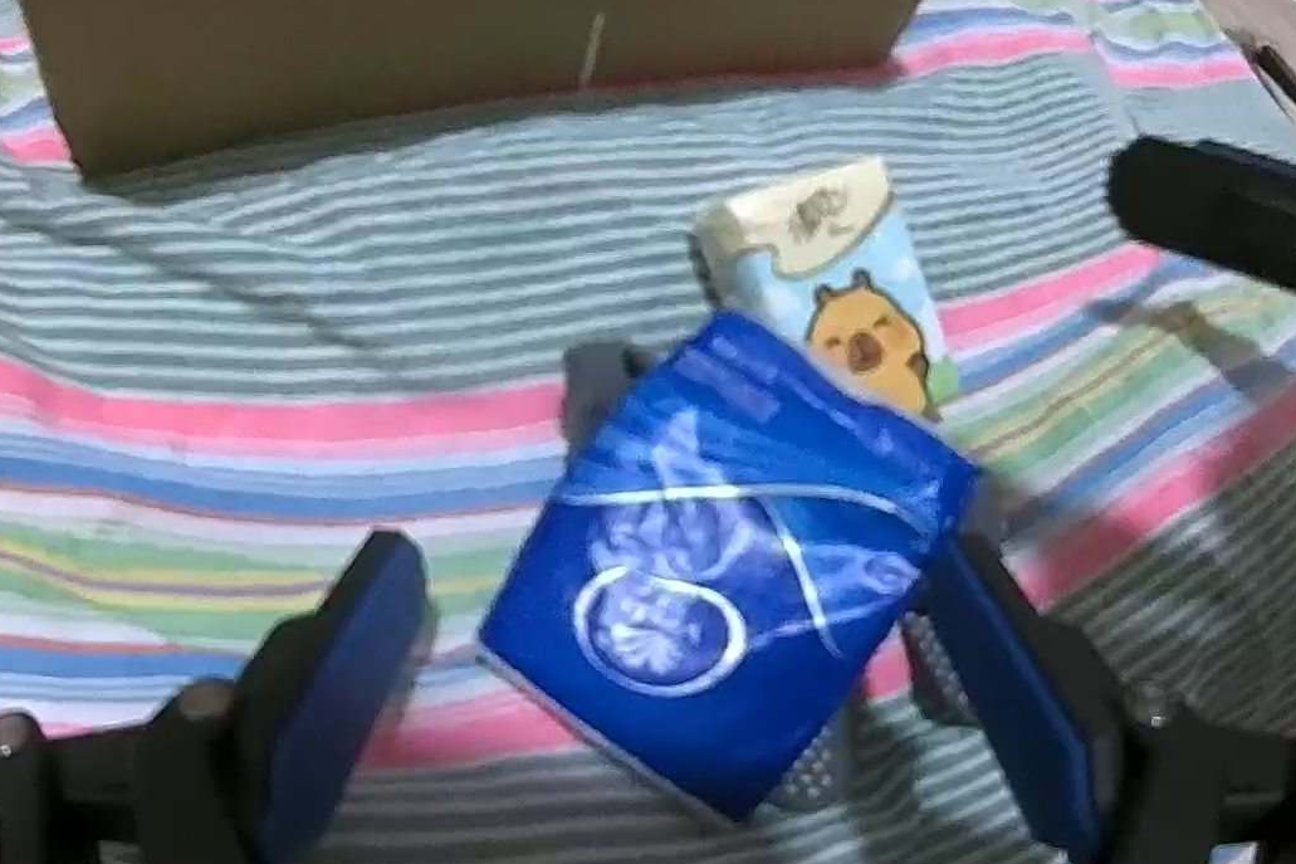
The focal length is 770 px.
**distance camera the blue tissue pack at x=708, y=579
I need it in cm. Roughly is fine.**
12 cm

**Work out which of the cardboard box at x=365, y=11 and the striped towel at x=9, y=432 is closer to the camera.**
the striped towel

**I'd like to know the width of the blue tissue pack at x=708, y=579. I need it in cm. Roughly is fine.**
6 cm

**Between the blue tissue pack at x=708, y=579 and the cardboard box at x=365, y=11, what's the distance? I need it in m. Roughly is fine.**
0.14 m

